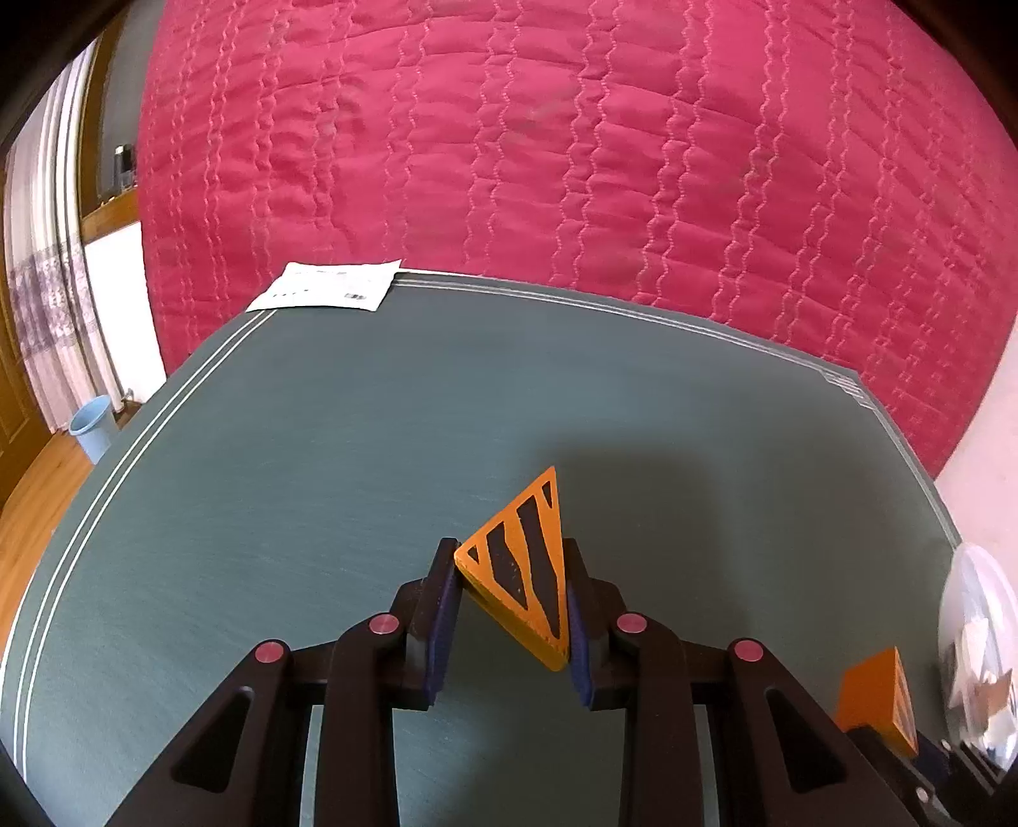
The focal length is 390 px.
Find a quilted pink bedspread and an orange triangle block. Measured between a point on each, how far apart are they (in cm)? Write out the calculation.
Quilted pink bedspread: at (796, 173), depth ≈ 27.6 cm
Orange triangle block: at (510, 563), depth ≈ 9.8 cm
Gap in the image plane ≈ 47.6 cm
Depth gap = 27.6 − 9.8 = 17.8 cm
Distance = √(gap in the image plane² + depth gap²) = √(47.6² + 17.8²) = 50.8 cm
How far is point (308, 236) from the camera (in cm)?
39.2
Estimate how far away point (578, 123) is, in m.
0.300
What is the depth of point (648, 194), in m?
0.341
